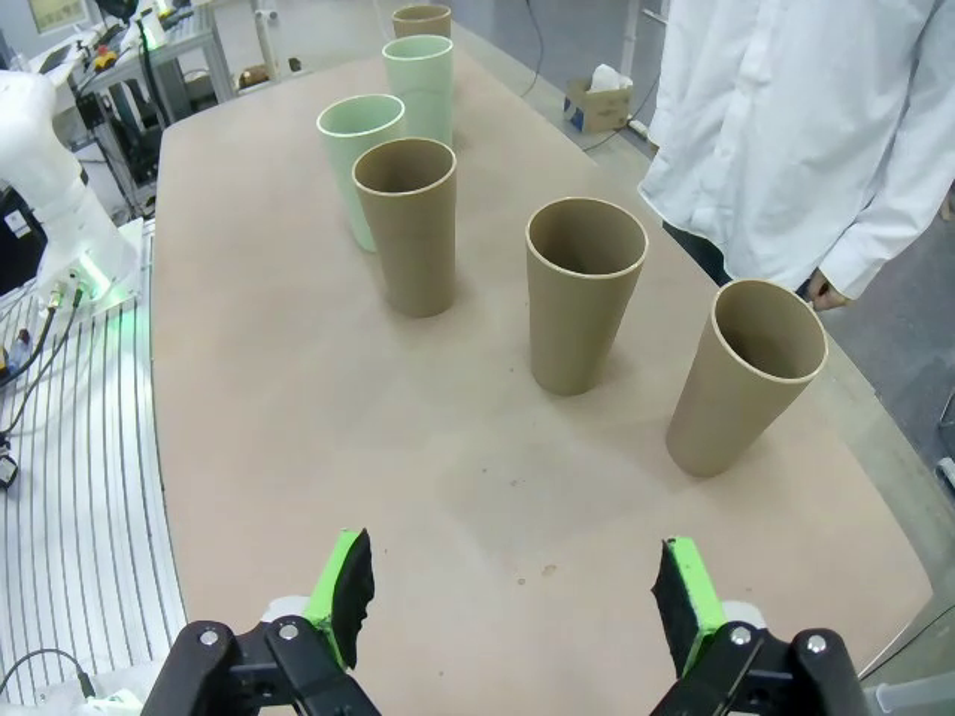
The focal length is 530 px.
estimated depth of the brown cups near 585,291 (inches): 13.8
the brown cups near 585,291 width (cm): 7.5
